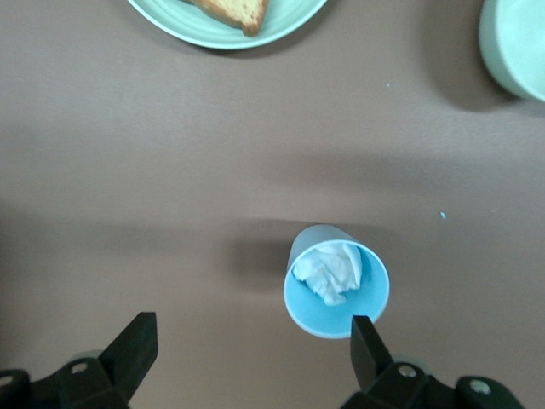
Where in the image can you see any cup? [337, 282]
